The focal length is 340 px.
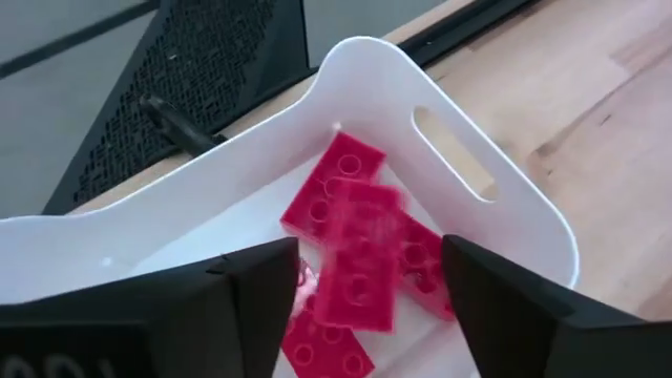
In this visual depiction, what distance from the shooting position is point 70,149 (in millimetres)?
1231

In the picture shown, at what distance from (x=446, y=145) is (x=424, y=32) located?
3.59 inches

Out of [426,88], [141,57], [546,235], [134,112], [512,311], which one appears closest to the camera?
[512,311]

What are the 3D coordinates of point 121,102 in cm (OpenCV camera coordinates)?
(-37.9, -15.6, 58.6)

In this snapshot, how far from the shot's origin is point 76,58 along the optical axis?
1.395 meters

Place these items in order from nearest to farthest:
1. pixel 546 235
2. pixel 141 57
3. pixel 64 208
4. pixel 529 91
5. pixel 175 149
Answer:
pixel 546 235 → pixel 175 149 → pixel 529 91 → pixel 64 208 → pixel 141 57

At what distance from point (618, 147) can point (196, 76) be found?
61.2 cm

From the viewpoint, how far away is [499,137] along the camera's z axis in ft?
0.781

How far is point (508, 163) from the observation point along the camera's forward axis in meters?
0.141

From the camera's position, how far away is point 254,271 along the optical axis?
0.076 meters

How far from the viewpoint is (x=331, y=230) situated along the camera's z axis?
16.7 cm

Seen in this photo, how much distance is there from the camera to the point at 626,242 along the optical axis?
0.690 ft

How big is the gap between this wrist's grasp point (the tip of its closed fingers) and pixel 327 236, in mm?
65

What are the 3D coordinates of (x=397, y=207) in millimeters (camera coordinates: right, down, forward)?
(29, 7, 168)

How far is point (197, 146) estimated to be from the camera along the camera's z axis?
0.196 metres

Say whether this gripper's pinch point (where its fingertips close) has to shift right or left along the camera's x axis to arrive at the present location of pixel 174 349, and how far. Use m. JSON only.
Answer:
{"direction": "left", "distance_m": 0.030}

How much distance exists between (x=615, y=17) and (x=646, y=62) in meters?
0.049

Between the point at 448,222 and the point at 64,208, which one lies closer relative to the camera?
the point at 448,222

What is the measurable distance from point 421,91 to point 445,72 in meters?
0.115

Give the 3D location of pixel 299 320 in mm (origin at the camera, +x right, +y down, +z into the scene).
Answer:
(-20, 64, 170)

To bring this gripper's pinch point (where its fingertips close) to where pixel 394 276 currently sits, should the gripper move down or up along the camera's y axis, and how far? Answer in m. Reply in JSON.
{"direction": "down", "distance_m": 0.019}

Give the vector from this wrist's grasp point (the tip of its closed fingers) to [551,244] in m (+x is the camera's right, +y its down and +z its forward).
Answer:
(0.075, 0.002, 0.026)

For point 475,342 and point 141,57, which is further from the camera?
point 141,57

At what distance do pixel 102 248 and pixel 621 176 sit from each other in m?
0.310

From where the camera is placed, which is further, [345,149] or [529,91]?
[529,91]

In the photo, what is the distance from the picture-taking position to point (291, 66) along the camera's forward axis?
0.745 m

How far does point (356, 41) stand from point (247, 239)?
0.417 feet
